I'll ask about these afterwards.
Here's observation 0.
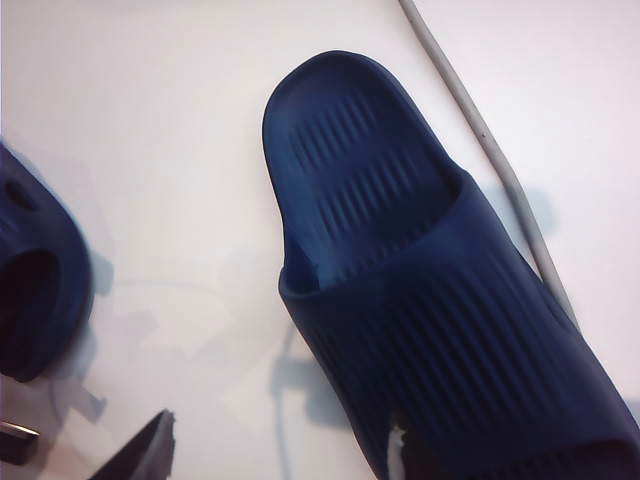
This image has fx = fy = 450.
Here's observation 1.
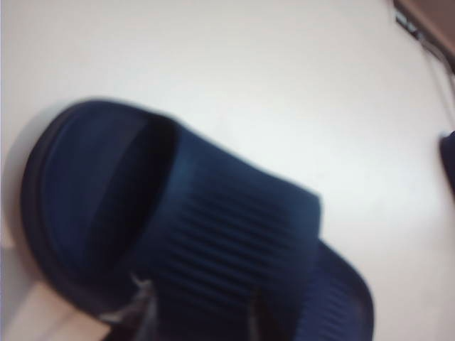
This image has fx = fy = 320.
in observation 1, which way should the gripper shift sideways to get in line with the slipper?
left
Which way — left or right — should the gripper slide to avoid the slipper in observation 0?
left
